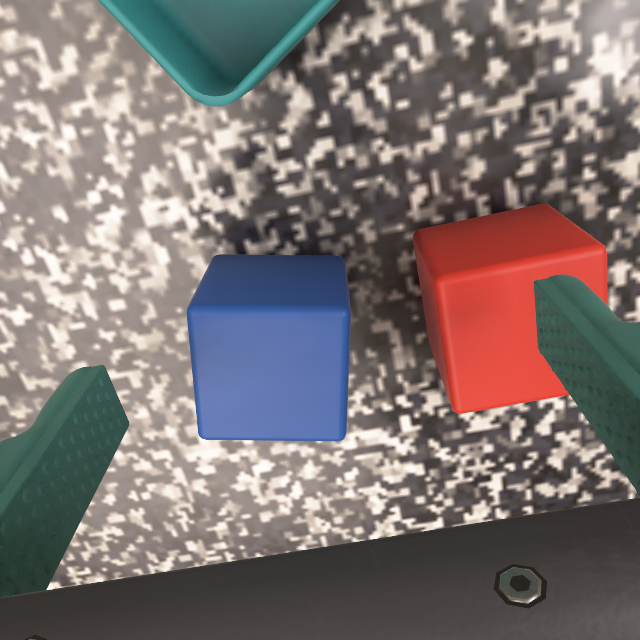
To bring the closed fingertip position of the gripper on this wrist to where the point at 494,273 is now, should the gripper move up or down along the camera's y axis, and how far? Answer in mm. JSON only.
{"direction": "up", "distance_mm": 23}

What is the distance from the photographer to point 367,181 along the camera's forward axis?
0.207 metres

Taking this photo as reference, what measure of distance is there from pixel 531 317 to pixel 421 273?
44mm

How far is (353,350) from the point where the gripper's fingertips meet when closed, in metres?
0.085

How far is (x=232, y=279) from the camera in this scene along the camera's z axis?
0.635ft

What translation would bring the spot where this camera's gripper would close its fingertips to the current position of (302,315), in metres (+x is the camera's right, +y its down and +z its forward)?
(-0.005, -0.011, 0.022)

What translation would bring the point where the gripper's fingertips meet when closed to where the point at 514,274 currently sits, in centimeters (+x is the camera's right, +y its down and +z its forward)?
(5.6, -2.3, 1.6)

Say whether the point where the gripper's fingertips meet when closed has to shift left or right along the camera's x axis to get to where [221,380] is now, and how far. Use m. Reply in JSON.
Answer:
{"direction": "left", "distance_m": 0.031}

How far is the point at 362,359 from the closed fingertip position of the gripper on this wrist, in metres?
0.088

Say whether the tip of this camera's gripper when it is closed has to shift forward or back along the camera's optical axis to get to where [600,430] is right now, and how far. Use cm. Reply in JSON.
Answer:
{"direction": "back", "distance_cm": 3.8}

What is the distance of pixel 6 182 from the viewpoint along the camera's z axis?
207mm

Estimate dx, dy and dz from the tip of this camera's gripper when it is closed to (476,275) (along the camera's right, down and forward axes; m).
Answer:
(0.046, -0.022, 0.016)

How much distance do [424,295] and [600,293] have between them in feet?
0.194

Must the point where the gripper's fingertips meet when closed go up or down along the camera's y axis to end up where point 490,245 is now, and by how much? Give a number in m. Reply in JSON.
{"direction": "up", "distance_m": 0.033}

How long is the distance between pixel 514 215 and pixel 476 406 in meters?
0.068

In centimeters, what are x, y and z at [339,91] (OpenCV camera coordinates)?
(0.6, -7.6, 19.4)

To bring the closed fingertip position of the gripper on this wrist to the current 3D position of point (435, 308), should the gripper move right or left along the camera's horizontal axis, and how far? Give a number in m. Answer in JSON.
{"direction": "right", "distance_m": 0.036}

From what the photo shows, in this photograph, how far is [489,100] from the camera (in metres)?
0.195

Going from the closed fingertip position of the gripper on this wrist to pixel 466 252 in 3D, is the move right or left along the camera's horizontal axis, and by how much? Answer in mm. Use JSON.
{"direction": "right", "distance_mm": 46}

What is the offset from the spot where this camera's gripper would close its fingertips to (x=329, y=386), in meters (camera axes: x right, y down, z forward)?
(0.003, 0.012, 0.033)
